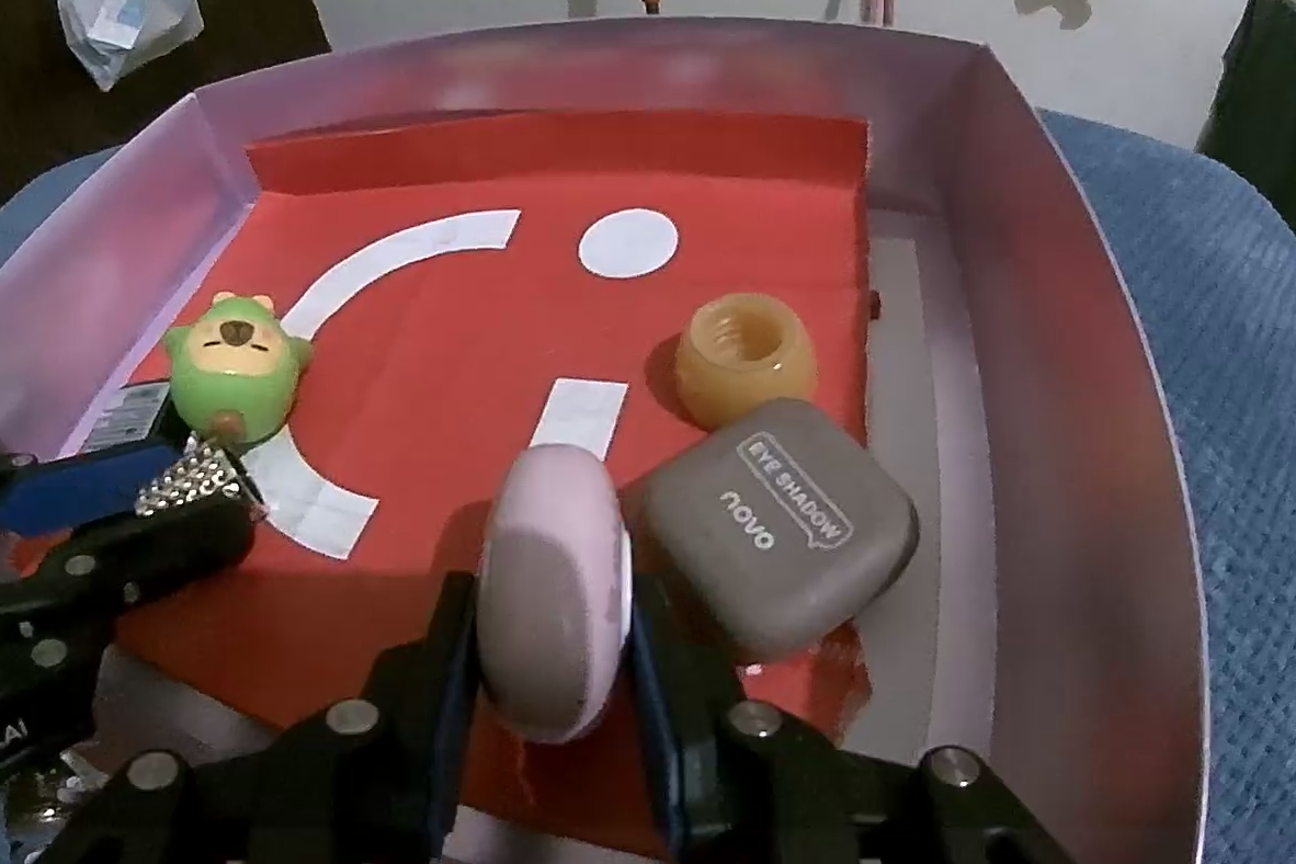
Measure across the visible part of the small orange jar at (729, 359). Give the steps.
Actual size: about 3.5 cm
Opposite edges: (672, 377), (809, 334)
Size in pixels = sqrt((809 - 672)^2 + (377 - 334)^2) = 144 px
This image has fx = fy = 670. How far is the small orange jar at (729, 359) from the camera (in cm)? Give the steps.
Depth = focal length * actual size / size in pixels = 670 * 3.5 / 144 = 16.3 cm
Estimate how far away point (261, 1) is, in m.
0.97
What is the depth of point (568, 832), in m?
0.11
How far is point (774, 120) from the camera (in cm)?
19.2
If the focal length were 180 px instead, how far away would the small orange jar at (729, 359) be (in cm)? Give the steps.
Depth = focal length * actual size / size in pixels = 180 * 3.5 / 144 = 4.4 cm
